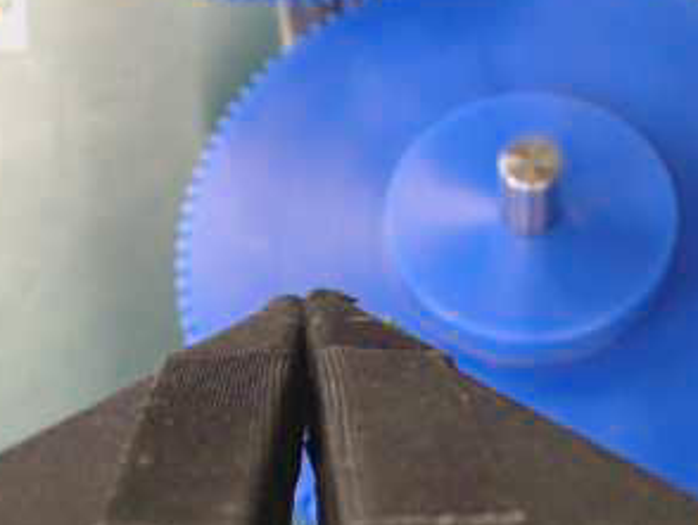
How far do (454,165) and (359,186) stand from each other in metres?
0.022

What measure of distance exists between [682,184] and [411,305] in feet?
0.200

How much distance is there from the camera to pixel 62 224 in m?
0.381

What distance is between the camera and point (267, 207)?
12.55 inches

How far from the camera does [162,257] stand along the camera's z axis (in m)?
0.374

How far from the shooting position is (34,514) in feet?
0.298

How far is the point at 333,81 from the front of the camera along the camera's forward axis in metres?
0.332

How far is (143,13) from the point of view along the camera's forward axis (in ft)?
1.345

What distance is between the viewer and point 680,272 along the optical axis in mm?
306

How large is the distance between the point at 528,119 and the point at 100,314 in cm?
11.7

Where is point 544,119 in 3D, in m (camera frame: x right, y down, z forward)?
(0.040, -0.029, 0.314)

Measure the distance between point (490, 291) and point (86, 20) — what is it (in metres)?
0.165

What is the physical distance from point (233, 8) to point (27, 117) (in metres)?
0.061

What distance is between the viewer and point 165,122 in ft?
1.288

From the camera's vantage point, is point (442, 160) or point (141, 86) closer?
point (442, 160)

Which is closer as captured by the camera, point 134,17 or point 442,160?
point 442,160

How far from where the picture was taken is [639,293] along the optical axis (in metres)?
0.293

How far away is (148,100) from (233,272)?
98mm

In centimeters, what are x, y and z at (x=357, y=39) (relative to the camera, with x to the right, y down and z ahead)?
(0.2, -4.8, 33.7)

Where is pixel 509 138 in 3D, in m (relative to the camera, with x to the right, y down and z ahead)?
(0.032, -0.025, 0.312)
